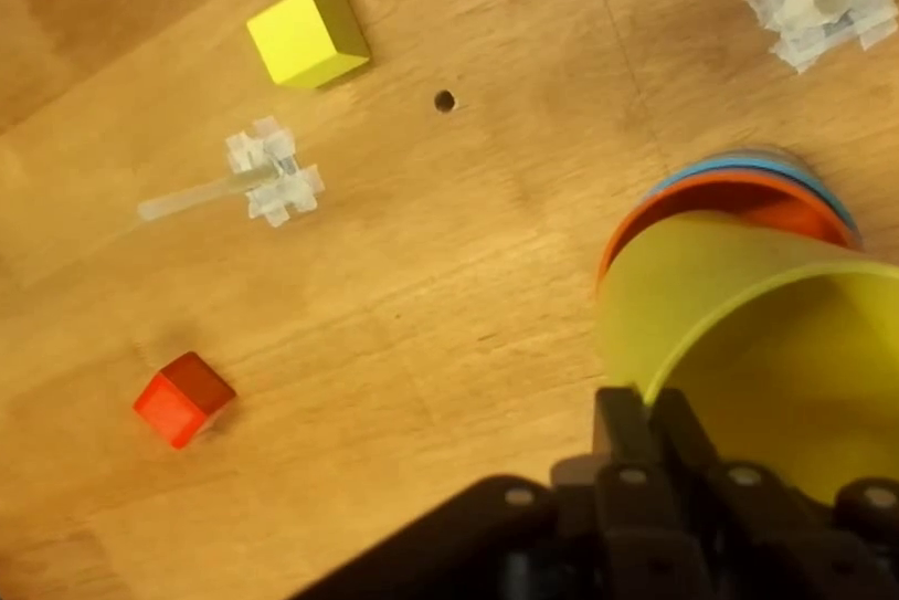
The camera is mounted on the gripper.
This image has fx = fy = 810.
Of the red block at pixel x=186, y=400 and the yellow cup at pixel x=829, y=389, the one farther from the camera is the red block.
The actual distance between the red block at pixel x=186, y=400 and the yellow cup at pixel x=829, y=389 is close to 34 cm.
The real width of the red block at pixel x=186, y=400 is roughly 5 cm.
